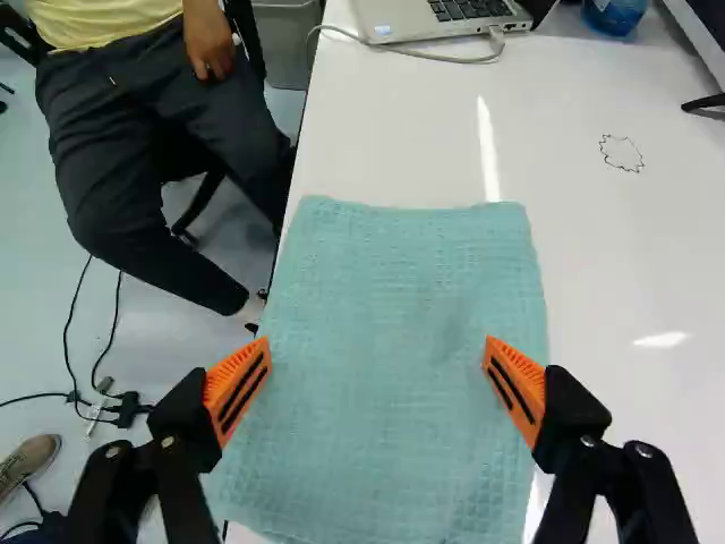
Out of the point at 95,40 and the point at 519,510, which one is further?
the point at 95,40

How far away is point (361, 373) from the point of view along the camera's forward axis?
0.608 ft

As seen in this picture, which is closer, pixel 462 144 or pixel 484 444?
pixel 484 444

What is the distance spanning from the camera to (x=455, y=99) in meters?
0.301

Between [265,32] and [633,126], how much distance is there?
1.501 metres

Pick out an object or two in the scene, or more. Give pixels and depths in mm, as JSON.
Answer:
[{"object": "towel", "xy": [397, 266], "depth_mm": 217}]

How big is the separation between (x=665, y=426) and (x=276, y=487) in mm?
268

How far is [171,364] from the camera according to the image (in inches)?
37.05

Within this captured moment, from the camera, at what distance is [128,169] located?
0.554m

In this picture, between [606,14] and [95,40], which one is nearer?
[606,14]

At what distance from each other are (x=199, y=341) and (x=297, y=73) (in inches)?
52.59

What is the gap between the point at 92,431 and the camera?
0.864 m

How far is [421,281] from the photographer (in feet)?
0.695

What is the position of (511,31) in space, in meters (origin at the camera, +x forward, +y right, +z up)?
(0.346, 0.183, 0.333)

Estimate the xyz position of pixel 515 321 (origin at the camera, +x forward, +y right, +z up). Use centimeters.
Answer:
(20.0, 10.7, -2.8)

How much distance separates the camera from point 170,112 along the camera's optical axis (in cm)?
56.7

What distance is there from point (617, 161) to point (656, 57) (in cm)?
23.6

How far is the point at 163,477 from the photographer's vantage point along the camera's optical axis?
0.091 m
